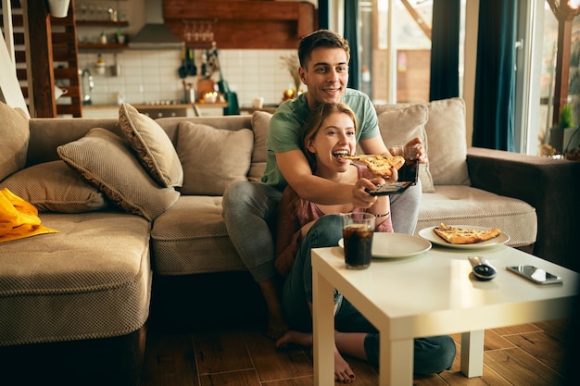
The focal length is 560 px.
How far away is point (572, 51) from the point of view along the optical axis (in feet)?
11.3

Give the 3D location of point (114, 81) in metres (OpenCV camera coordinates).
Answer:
(-2.36, -1.50, 7.52)

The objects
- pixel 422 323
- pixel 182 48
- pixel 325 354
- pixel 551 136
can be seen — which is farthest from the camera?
pixel 182 48

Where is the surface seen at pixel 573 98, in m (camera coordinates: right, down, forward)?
(1.67, -0.56, 3.29)

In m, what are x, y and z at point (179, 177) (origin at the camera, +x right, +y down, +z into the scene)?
(-0.52, -0.07, 2.64)

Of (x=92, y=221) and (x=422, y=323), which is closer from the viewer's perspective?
(x=422, y=323)

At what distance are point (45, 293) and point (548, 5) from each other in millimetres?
3359

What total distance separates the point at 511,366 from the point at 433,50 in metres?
3.02

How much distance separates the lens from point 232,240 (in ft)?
6.89

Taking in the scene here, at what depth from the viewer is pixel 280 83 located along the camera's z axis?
8.00 metres

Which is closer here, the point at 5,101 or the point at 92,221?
the point at 92,221

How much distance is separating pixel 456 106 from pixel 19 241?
2.23 metres

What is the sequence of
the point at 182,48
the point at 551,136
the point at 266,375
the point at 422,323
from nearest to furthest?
1. the point at 422,323
2. the point at 266,375
3. the point at 551,136
4. the point at 182,48

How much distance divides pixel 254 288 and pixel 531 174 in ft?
4.38

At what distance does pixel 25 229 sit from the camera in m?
1.96

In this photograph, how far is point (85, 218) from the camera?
225 centimetres

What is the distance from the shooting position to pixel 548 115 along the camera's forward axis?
364cm

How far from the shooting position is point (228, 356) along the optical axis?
79.1 inches

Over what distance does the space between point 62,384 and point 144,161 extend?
1.04 meters

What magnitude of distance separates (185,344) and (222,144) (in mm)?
1075

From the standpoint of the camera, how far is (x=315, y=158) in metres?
2.03

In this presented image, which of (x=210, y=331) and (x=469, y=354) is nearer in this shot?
(x=469, y=354)

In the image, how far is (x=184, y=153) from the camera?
2.82 meters
